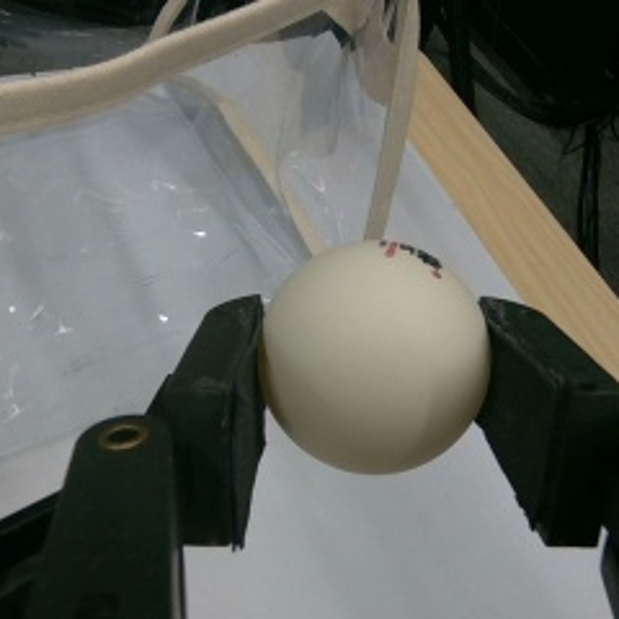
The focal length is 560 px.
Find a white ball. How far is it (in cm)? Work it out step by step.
Location: (372, 357)
Edges: (375, 241), (375, 473)
Apparent size = 473 - 241 = 232 px
Physical size ≈ 3.7 cm
Depth = focal length * physical size / apparent size = 560 * 3.7 / 232 = 8.9 cm
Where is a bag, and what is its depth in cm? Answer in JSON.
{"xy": [21, 259], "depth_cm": 32.7}
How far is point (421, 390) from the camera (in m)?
0.08
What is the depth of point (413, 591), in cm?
27.9
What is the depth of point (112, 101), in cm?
12.5
